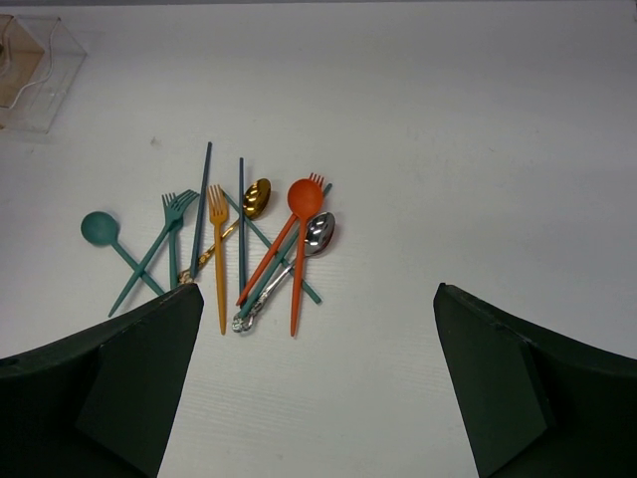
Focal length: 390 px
> What is the true 3D distance from the spot at pixel x=269, y=433 to the spot at pixel x=485, y=295 in millimetres?
261 mm
> What is the true 3D distance from the spot at pixel x=478, y=439 to the spot at pixel x=430, y=53 in millimetres?
526 mm
> What is the true 3D distance from the spot at pixel x=91, y=144 to the spot at pixel x=375, y=389 in millimetres?
498 mm
> Pick the farther one: the spot at pixel x=485, y=295 or the spot at pixel x=430, y=53.
the spot at pixel x=430, y=53
> Estimate the camera's range to the spot at pixel x=632, y=300. Give it in millimetres.
385 mm
